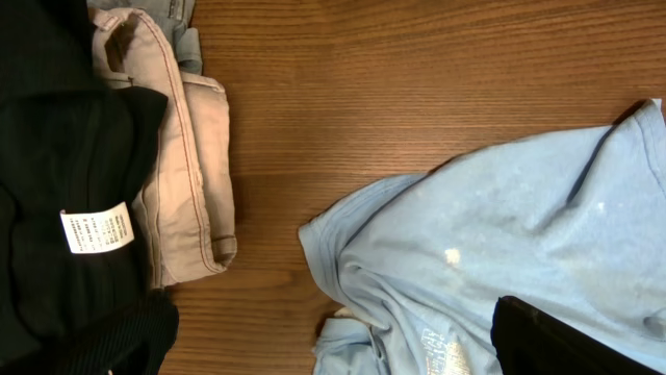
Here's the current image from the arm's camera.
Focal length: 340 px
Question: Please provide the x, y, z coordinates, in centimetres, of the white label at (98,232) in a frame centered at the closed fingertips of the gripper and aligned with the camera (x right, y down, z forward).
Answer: [-13.1, -0.9, 9.2]

